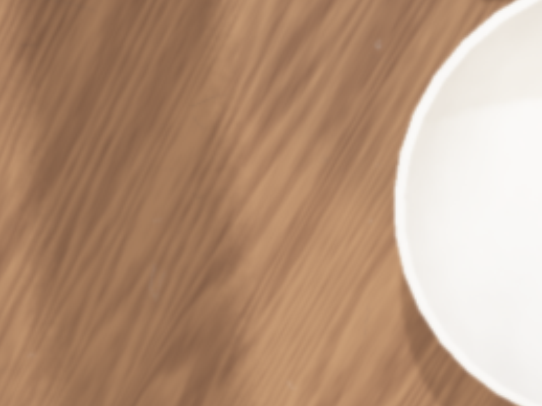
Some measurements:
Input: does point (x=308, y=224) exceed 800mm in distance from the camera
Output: no
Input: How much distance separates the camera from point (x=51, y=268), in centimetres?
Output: 48.2cm or so.
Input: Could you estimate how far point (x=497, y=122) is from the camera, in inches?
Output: Somewhere near 16.6in.
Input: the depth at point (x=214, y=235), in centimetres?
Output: I'd say 46.6cm.
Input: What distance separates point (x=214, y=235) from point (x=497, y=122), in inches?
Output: Around 4.6in, point to point.
